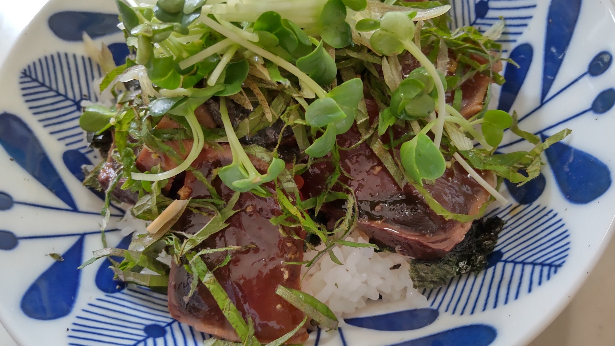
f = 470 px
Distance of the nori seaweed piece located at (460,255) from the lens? 155 mm.
